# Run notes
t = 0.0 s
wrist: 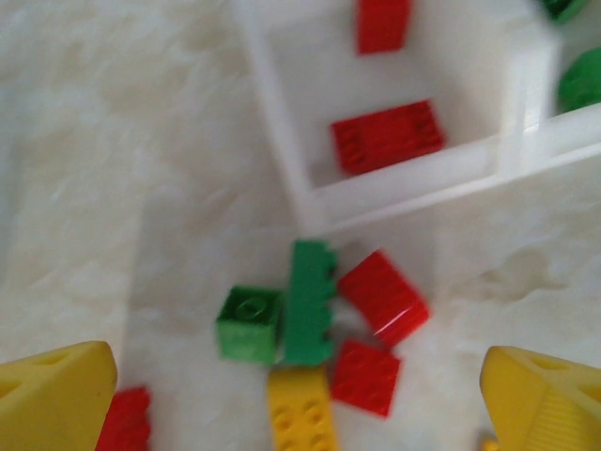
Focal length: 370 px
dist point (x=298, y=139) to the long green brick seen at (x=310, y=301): 0.112 m
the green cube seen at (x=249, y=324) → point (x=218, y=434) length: 0.068 m
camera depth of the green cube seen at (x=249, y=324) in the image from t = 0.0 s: 0.200 m
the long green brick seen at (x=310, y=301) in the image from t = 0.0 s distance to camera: 0.190 m
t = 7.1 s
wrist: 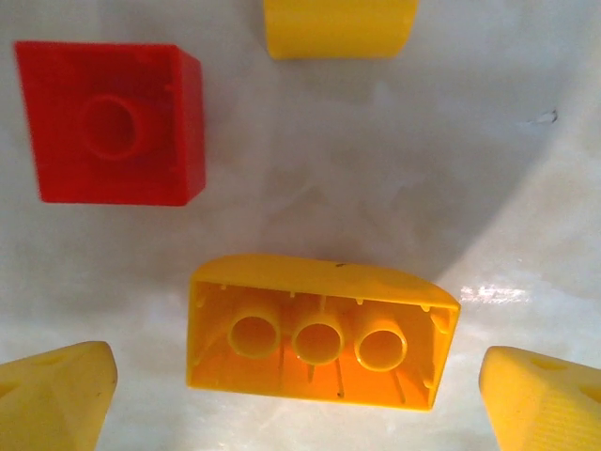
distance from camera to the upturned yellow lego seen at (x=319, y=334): 0.095 m
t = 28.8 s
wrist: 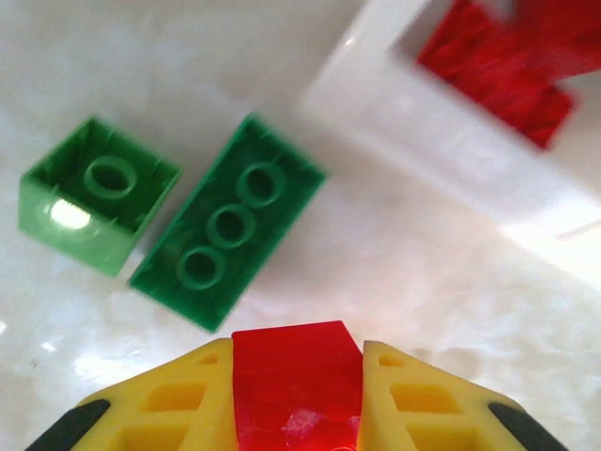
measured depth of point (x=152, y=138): 0.126 m
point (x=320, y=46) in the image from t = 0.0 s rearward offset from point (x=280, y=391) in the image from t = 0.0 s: 0.072 m
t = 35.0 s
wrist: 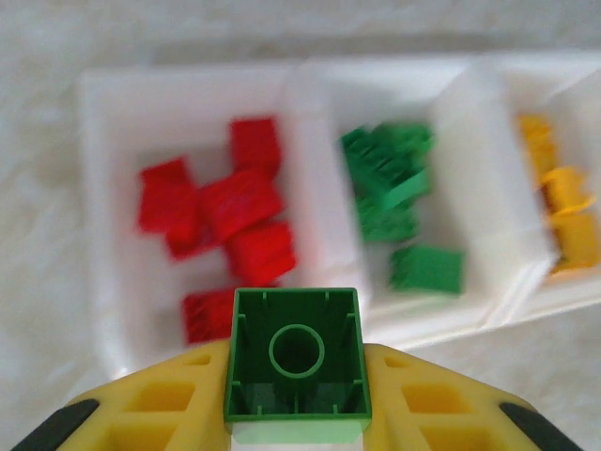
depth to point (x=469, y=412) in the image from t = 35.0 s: 0.063 m
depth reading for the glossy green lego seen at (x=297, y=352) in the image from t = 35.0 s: 0.100 m
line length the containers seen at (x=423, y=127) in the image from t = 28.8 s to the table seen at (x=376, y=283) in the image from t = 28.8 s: 0.072 m
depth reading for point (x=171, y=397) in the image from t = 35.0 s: 0.073 m
